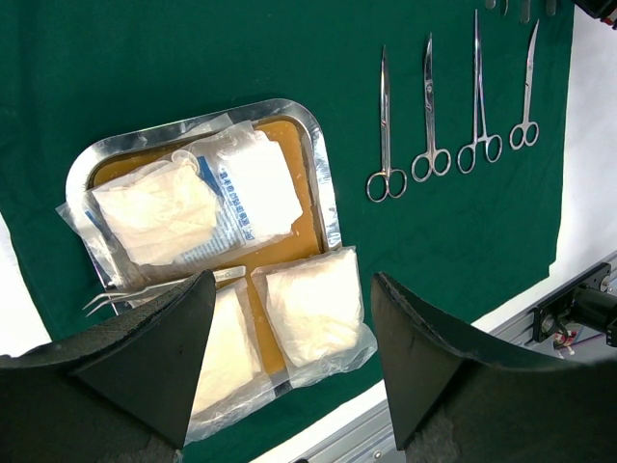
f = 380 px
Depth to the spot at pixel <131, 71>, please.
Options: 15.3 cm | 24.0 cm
24.0 cm
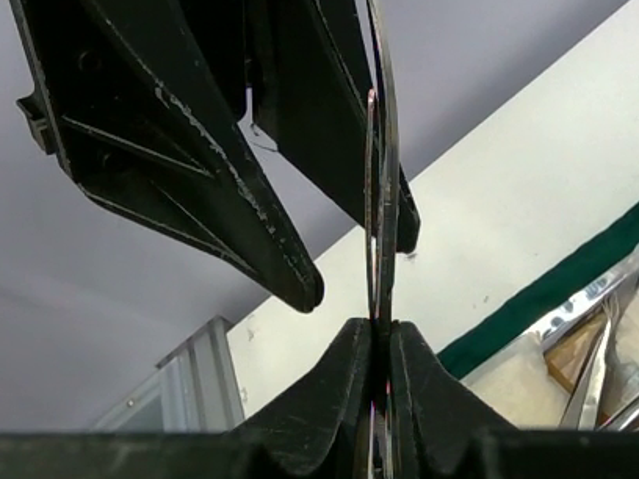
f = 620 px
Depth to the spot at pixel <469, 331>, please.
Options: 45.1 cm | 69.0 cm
45.1 cm
